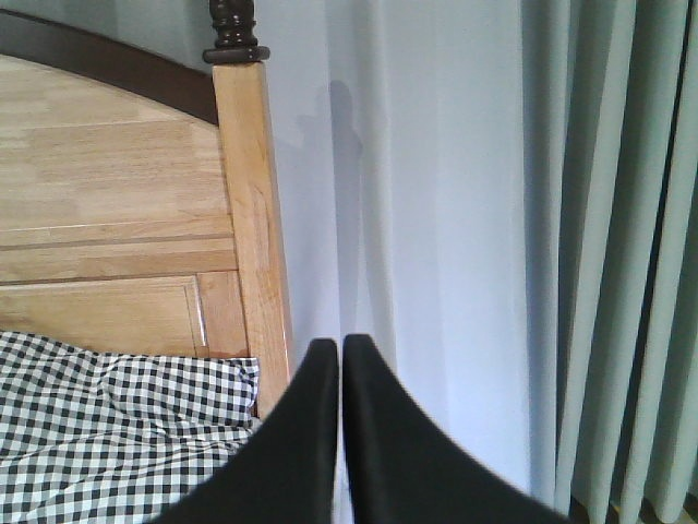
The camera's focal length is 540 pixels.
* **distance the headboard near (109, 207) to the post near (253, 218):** 8 in
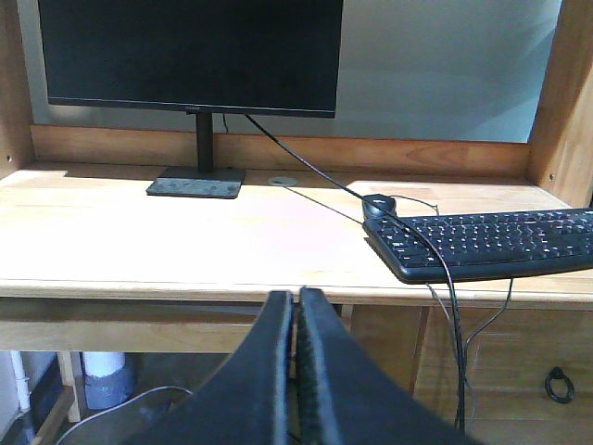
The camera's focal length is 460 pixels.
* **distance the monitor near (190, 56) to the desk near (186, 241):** 14 in
